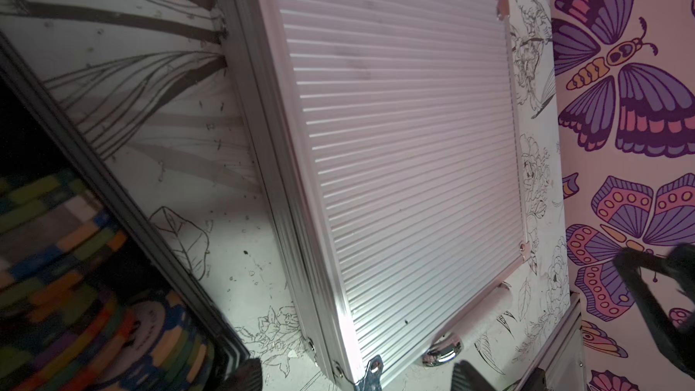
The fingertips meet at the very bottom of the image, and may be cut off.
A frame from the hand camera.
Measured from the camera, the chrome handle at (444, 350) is 16.6 centimeters away.
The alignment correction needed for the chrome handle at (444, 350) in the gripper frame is 5.4 centimeters to the right and 5.3 centimeters down.
